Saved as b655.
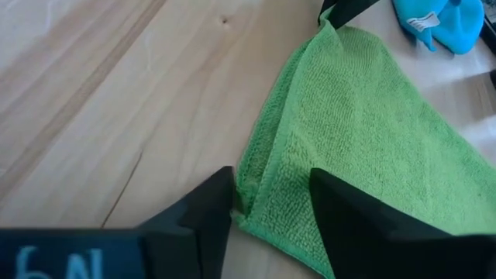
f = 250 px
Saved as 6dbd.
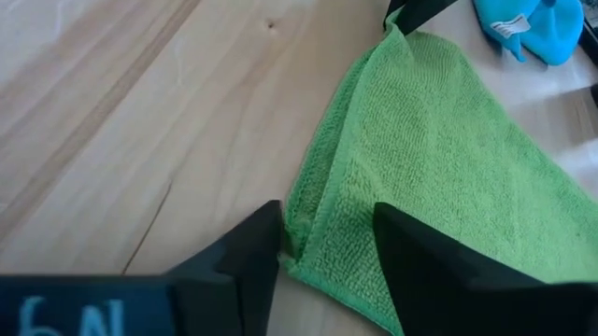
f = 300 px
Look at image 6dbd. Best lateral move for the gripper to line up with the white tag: right.
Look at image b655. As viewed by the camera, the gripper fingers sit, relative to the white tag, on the left.
